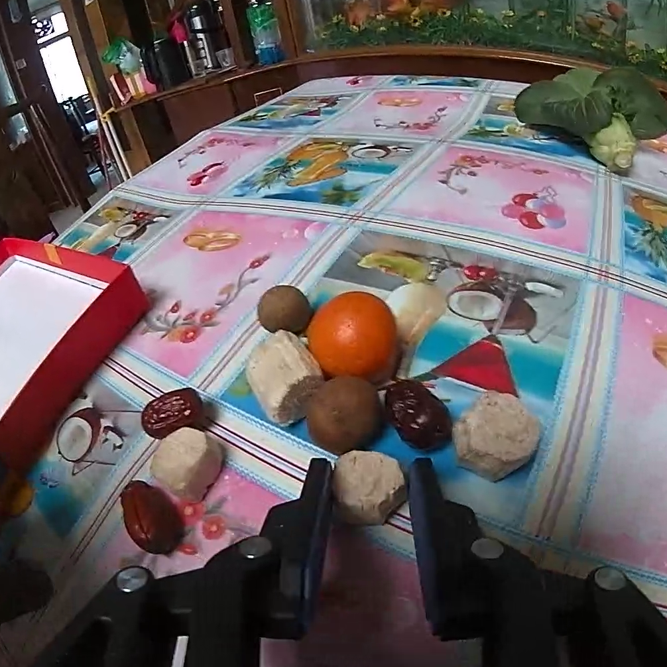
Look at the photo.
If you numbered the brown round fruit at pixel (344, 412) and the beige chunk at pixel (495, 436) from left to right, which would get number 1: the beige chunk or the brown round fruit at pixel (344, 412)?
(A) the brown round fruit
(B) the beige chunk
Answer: (A) the brown round fruit
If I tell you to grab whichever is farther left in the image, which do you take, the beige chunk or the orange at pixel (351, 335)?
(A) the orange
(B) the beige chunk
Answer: (A) the orange
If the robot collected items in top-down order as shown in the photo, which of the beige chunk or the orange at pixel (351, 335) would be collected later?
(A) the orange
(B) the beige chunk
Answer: (B) the beige chunk
